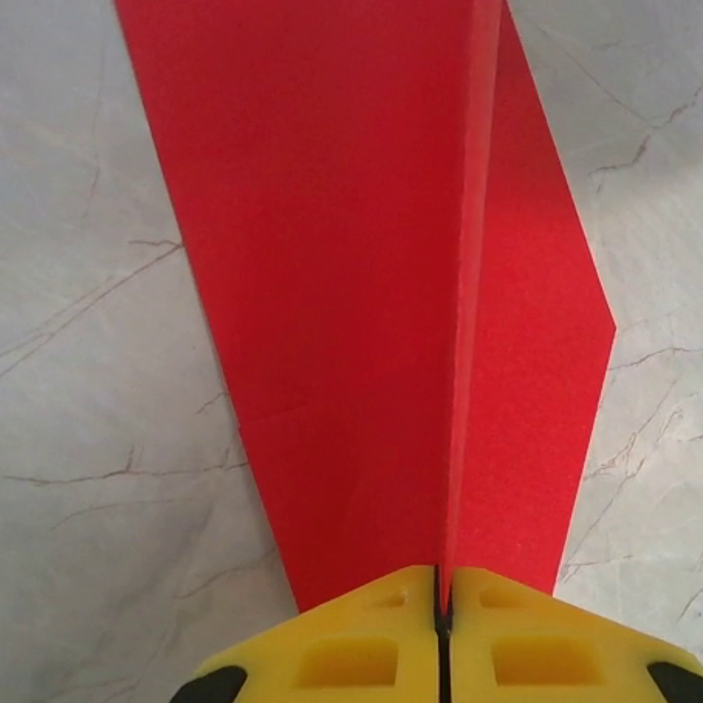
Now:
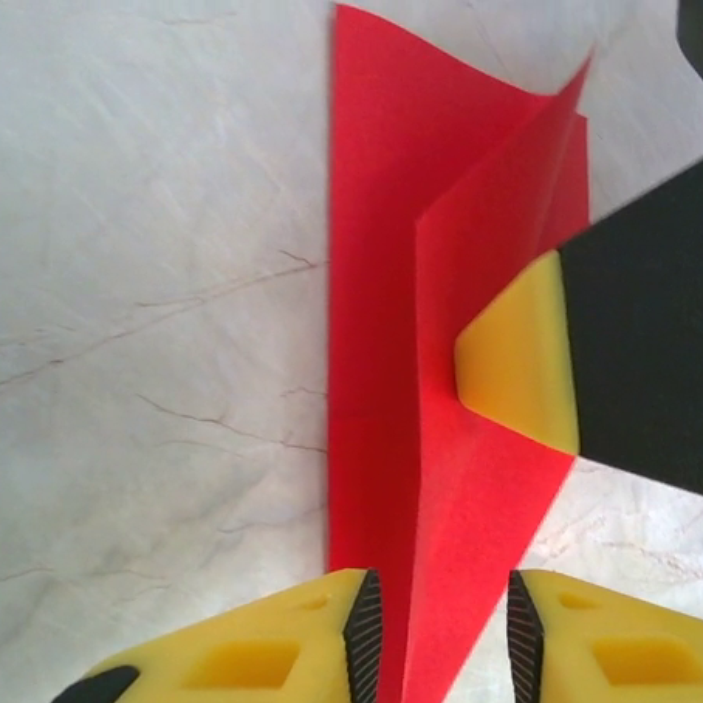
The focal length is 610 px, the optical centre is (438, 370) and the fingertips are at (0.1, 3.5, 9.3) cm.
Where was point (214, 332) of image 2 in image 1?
[78, 367]
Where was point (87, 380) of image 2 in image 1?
out of view
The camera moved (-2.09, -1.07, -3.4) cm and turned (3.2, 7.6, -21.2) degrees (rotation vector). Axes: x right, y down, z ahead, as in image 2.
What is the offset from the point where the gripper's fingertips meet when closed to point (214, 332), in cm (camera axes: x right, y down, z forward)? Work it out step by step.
Match in image 1: (78, 367)
Lens distortion: small
With the camera's turn undone = (78, 367) rotated by (-3.2, -7.6, 21.2) degrees = (-15, 245)
Parallax in x = -15 - 214 = -229 px
Pixels from centre = -15 - 438 = -453 px
Depth = (focal length * move right - pixels from centre * move ahead) / parallax = (610 * (-2.09) - (-453) * (-3.4)) / (-229) = (-1274.9 - 1540.2) / (-229) = -2815.1 / (-229) = 12.3 cm
Right of the camera = (x - centre x) * depth / focal length = (214 - 438) * 12.3 / 610 = -4.5 cm
Down from the camera = (y - centre y) * depth / focal length = (332 - 370) * 12.3 / 610 = -0.8 cm
From the fingertips = (right, down, depth) - fingertips = (-4.5, -0.8, 12.3) - (0.1, 3.5, 9.3) = (-4.6, -4.3, 3.0) cm
Between the fingers? no
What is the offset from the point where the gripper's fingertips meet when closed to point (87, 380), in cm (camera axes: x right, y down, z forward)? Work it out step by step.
Match in image 1: out of view, so can't triangulate
Depth by eye: about 10.9 cm
Right of the camera = (x - centre x) * depth / focal length = (87 - 438) * 10.9 / 610 = -6.3 cm
Down from the camera = (y - centre y) * depth / focal length = (380 - 370) * 10.9 / 610 = 0.2 cm
From the fingertips = (right, down, depth) - fingertips = (-6.3, 0.2, 10.9) - (0.1, 3.5, 9.3) = (-6.4, -3.3, 1.6) cm
Between the fingers? no
